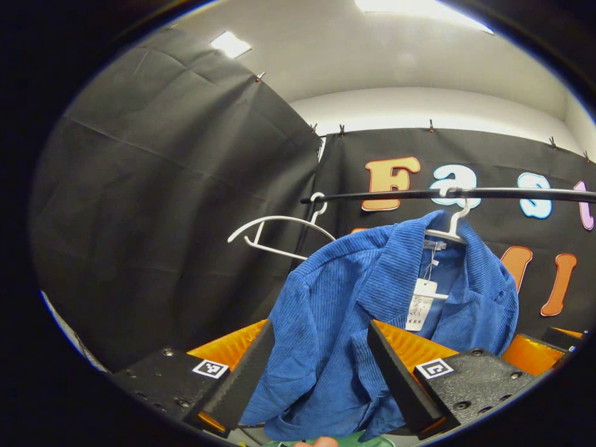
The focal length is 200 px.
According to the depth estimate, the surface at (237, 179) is 72.2 cm from the camera.
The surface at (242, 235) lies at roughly 75.6 cm from the camera.
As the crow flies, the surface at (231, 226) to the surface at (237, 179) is 20.4 cm.
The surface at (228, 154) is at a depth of 67.9 cm.
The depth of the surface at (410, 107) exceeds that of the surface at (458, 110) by 37.2 cm.
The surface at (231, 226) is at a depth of 71.7 cm.
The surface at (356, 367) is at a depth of 17.2 cm.
